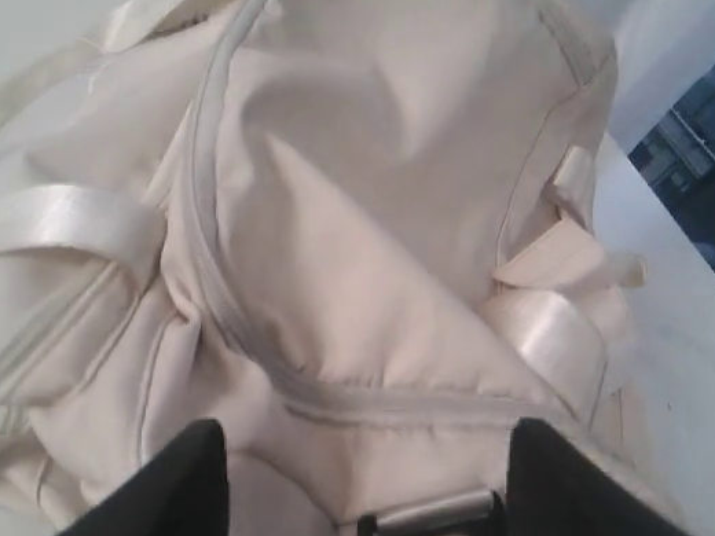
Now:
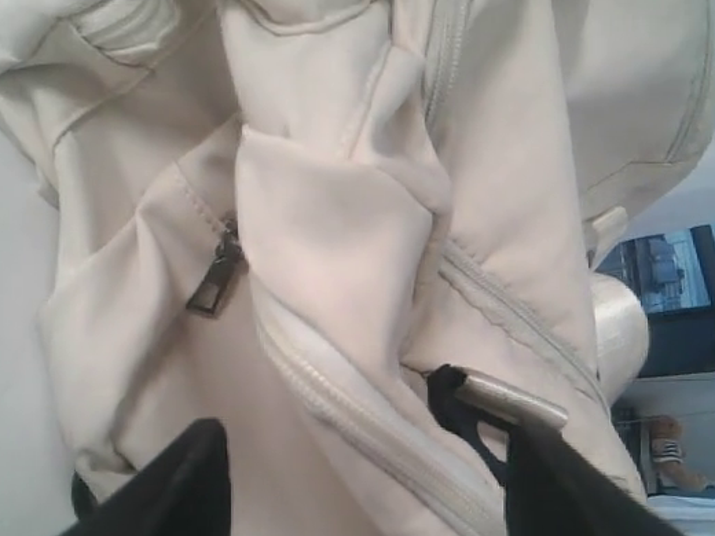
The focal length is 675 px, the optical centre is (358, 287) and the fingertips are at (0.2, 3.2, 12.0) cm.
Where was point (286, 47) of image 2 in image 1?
[69, 411]
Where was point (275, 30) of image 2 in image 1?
[61, 403]
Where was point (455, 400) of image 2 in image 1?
out of view
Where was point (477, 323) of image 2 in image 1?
[395, 441]
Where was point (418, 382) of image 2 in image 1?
out of view
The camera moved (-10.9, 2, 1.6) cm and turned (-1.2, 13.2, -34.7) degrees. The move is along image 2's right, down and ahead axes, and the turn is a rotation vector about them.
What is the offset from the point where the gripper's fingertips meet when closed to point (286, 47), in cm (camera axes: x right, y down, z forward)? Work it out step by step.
Same point in image 1: (69, 411)
Lens distortion: small
With the camera's turn undone = (69, 411) rotated by (1.2, -13.2, 34.7) degrees = (-149, 150)
Disparity in x = -149 − 286 = -435 px
Pixels from centre = -149 − 358 = -507 px
Depth = (focal length × move right − pixels from centre × move ahead) ÷ disparity = (675 × (-10.9) − (-507) × 1.6) ÷ (-435) = (-7357.5 − (-811.2)) ÷ (-435) = -6546.3 ÷ (-435) = 15.0 cm
Right of the camera = (x − centre x) × depth ÷ focal length = (286 − 358) × 15.0 ÷ 675 = -1.6 cm
Down from the camera = (y − centre y) × depth ÷ focal length = (47 − 287) × 15.0 ÷ 675 = -5.3 cm
From the fingertips = (right, down, depth) − fingertips = (-1.6, -5.3, 15.0) − (0.2, 3.2, 12.0) = (-1.8, -8.5, 3.0) cm
Would the fingertips close on that exact spot? no
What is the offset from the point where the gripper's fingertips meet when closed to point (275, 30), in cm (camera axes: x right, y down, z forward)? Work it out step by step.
Same point in image 1: (61, 403)
Lens distortion: small
With the camera's turn undone = (61, 403) rotated by (1.2, -13.2, 34.7) degrees = (-152, 137)
Disparity in x = -152 − 275 = -427 px
Pixels from centre = -152 − 358 = -510 px
Depth = (focal length × move right − pixels from centre × move ahead) ÷ disparity = (675 × (-10.9) − (-510) × 1.6) ÷ (-427) = (-7357.5 − (-816)) ÷ (-427) = -6541.5 ÷ (-427) = 15.3 cm
Right of the camera = (x − centre x) × depth ÷ focal length = (275 − 358) × 15.3 ÷ 675 = -1.9 cm
Down from the camera = (y − centre y) × depth ÷ focal length = (30 − 287) × 15.3 ÷ 675 = -5.8 cm
From the fingertips = (right, down, depth) − fingertips = (-1.9, -5.8, 15.3) − (0.2, 3.2, 12.0) = (-2.1, -9.0, 3.3) cm
Would the fingertips close on that exact spot? no
